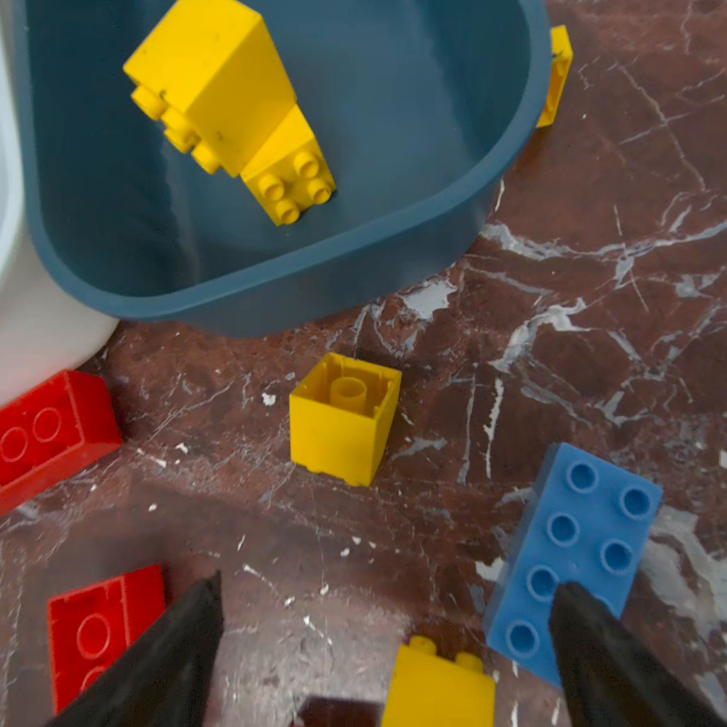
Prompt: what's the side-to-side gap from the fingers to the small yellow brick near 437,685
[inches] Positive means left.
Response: -0.8

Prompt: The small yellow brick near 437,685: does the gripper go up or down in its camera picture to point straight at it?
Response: down

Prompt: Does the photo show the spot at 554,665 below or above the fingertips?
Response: below

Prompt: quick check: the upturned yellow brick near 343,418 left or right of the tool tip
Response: left

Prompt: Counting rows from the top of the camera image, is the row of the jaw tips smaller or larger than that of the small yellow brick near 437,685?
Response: smaller

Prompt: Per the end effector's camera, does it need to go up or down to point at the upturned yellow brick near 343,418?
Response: up

